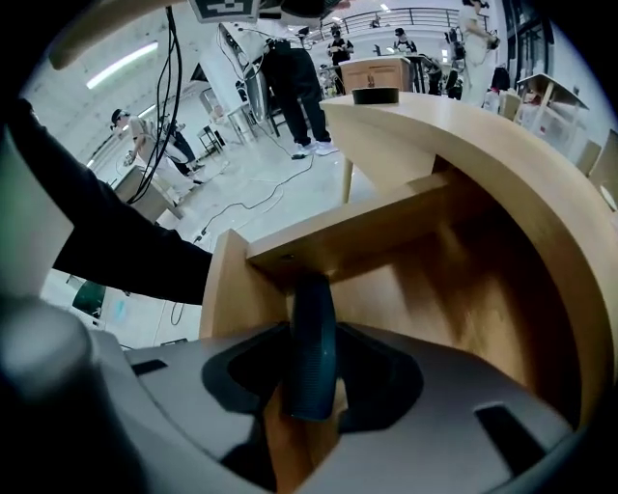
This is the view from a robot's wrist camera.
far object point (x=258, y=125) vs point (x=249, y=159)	Point (x=258, y=125)
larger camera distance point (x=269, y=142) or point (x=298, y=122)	Point (x=269, y=142)
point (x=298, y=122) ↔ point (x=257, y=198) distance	0.88m
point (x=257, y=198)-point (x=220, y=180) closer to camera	Point (x=257, y=198)
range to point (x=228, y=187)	1.26m
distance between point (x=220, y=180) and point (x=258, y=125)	2.12m
